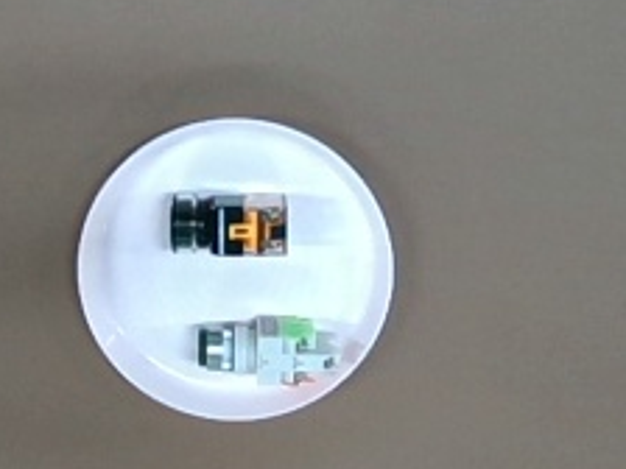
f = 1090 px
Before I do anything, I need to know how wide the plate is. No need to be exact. 19 cm
